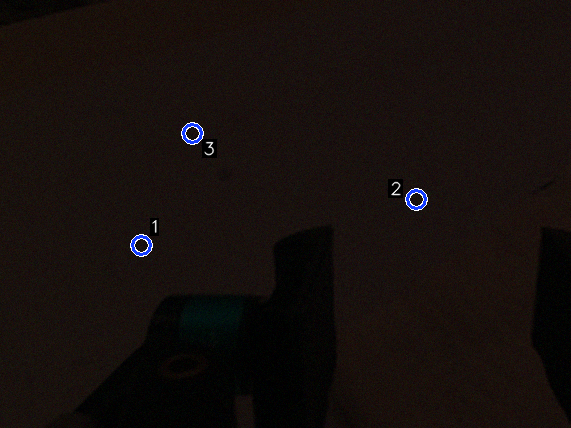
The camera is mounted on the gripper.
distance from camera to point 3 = 25 cm
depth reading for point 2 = 22 cm
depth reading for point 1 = 22 cm
